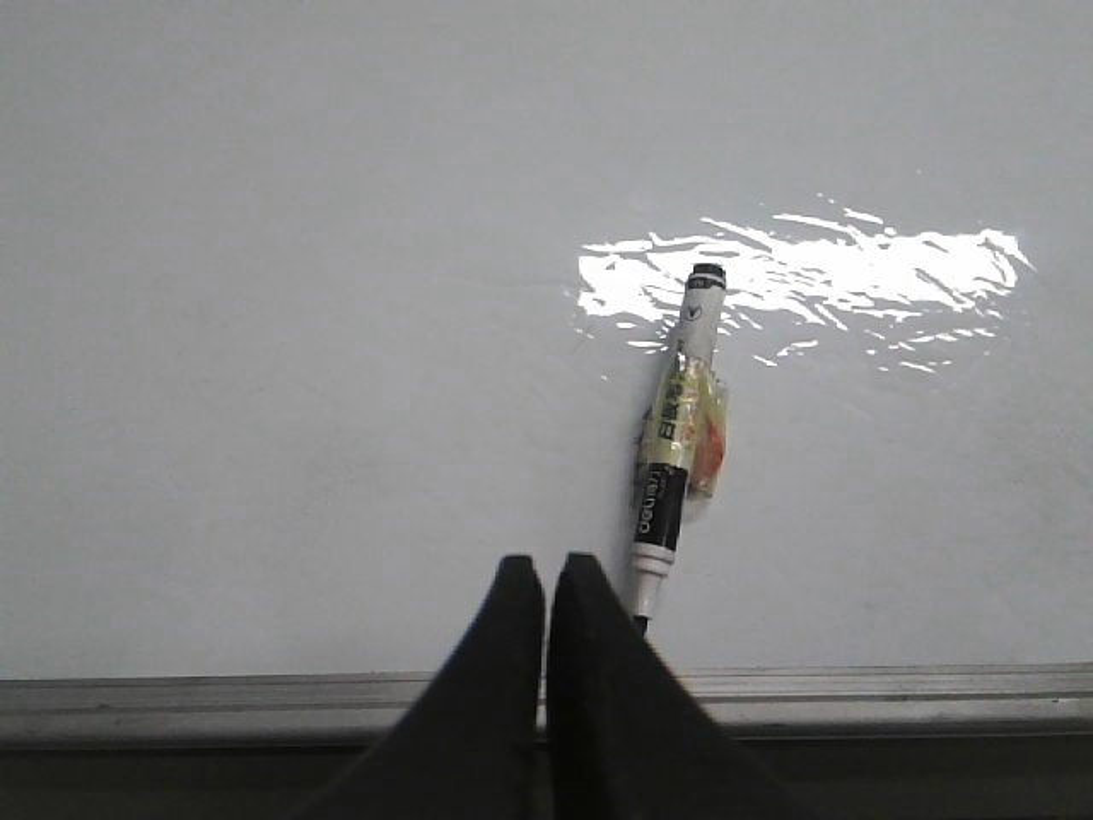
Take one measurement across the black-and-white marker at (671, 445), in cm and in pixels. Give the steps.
True span ≈ 1.8 cm
Endpoints: (644, 440), (694, 450)
Apparent span = √((694 - 644)² + (450 - 440)²) = 51 px
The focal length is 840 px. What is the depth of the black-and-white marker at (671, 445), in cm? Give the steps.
Depth = focal length × true span / apparent span = 840 × 1.8 / 51 = 29.6 cm
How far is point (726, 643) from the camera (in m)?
0.29
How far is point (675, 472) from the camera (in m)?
0.29
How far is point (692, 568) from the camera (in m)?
0.30
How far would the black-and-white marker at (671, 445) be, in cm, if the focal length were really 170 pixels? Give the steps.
Depth = focal length × true span / apparent span = 170 × 1.8 / 51 = 6.0 cm
